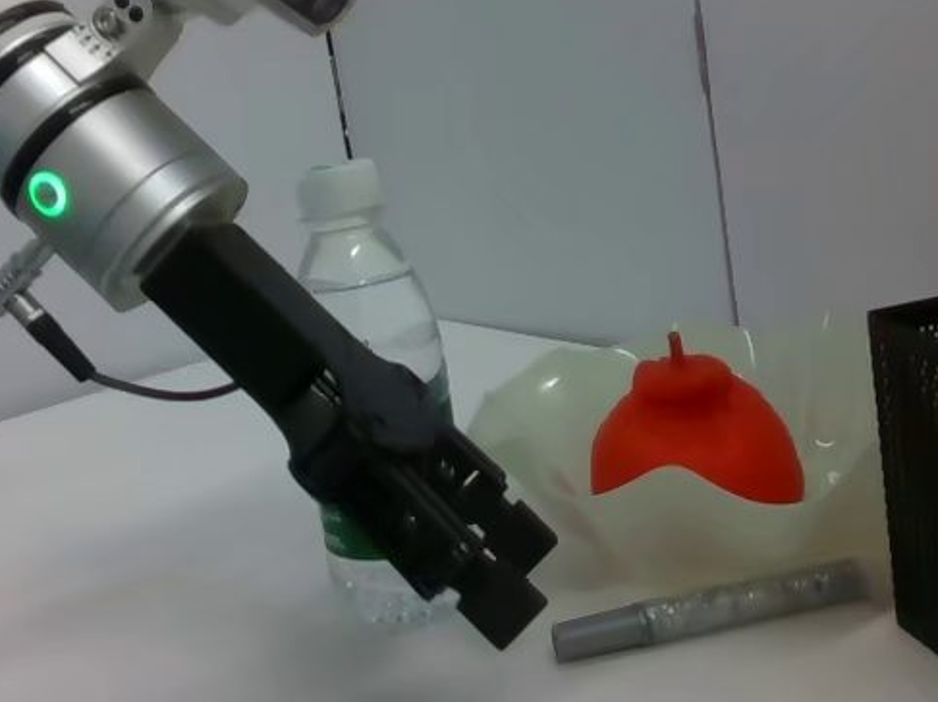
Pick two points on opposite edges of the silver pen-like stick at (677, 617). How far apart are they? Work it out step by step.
True size ≈ 11.5 cm
Opposite edges: (552, 644), (863, 578)
Apparent size = √((863 - 552)² + (644 - 578)²) = 318 px
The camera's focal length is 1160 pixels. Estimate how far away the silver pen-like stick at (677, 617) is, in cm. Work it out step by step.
Distance from the camera = focal length × true size / apparent size = 1160 × 11.5 / 318 = 41.9 cm
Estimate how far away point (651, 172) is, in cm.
72.5
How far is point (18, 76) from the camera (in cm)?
34.7
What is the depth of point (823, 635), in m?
0.397
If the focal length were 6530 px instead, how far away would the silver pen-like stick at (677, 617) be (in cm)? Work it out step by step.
Distance from the camera = focal length × true size / apparent size = 6530 × 11.5 / 318 = 236.1 cm
